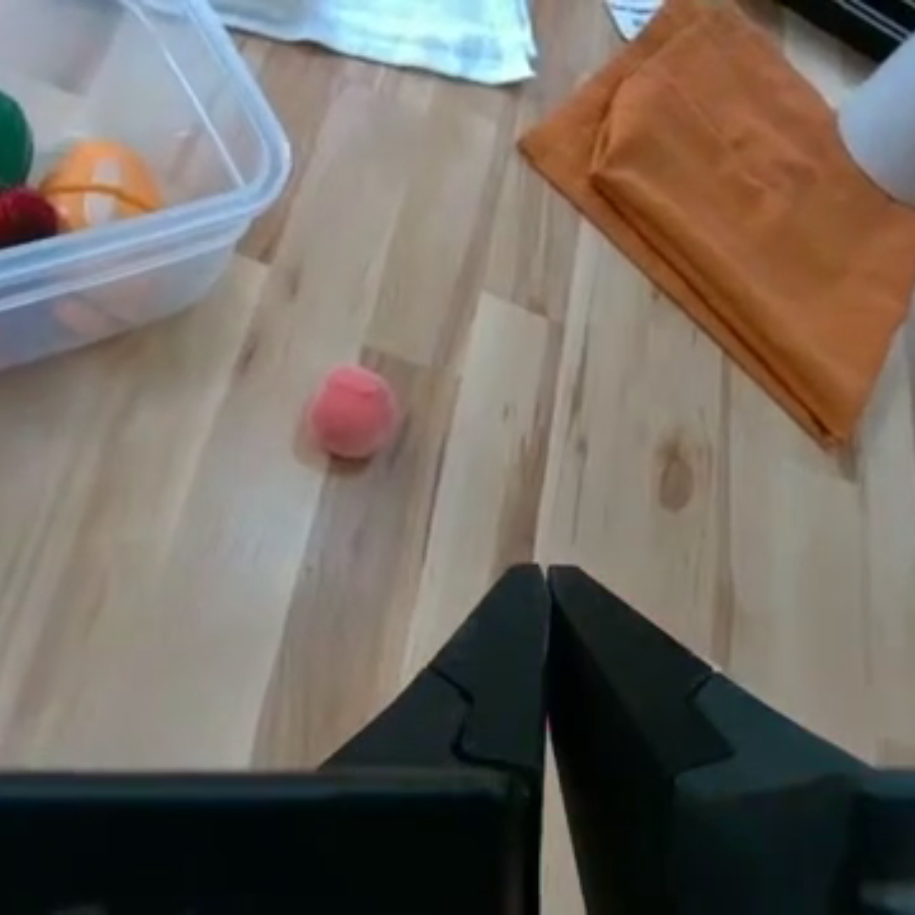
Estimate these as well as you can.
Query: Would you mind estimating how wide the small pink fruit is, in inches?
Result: 1.2 in.
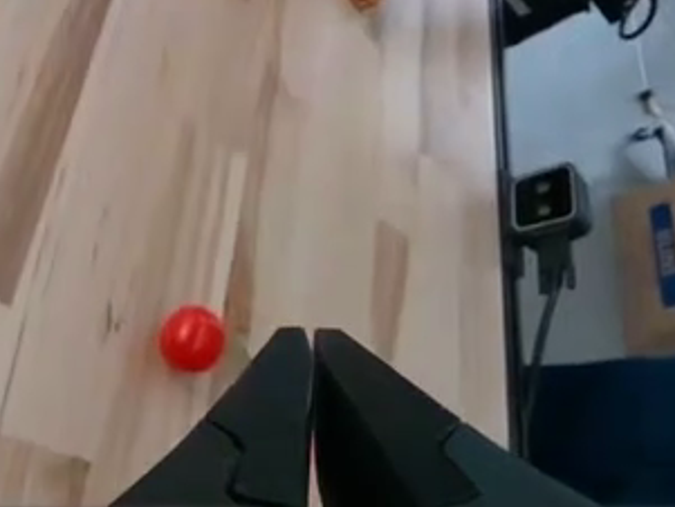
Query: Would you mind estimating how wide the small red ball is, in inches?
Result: 1.0 in.
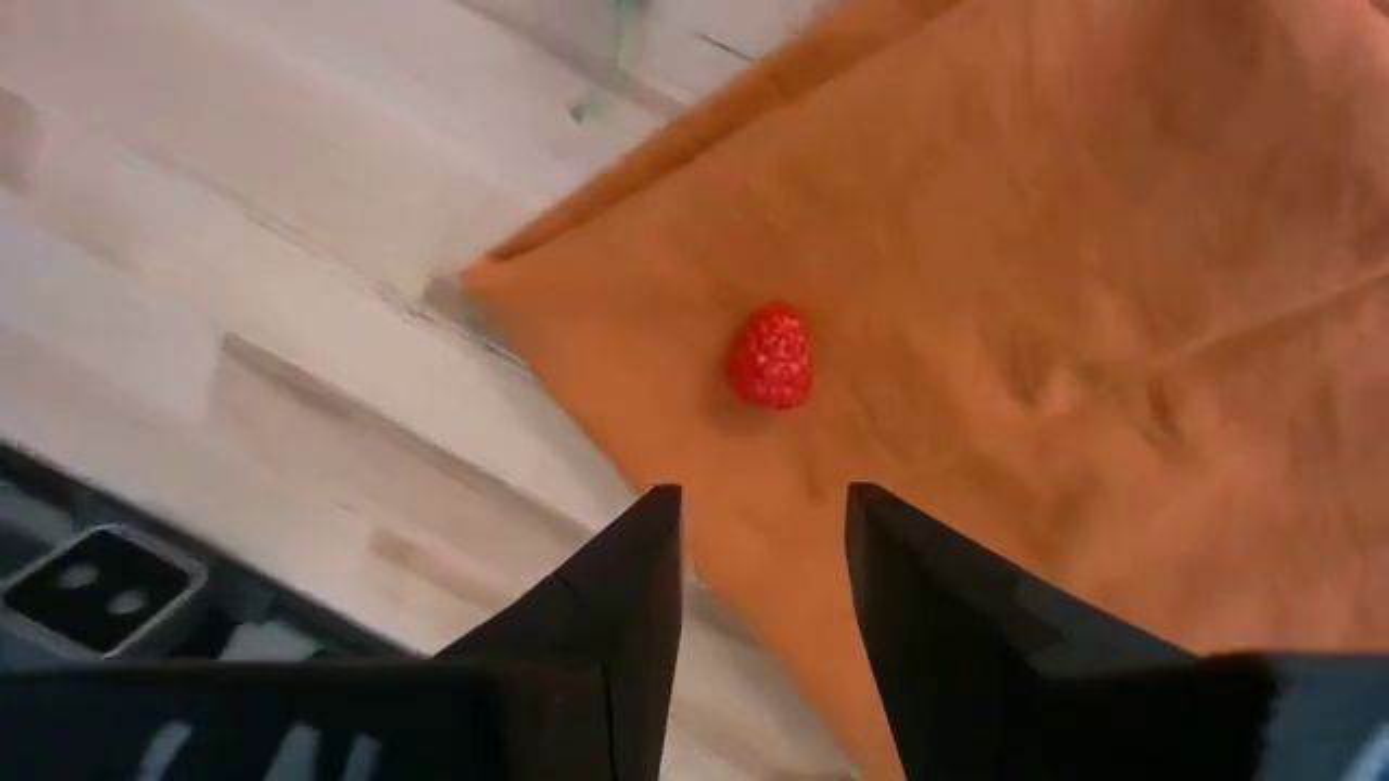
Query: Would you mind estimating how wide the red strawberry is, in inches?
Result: 0.9 in.
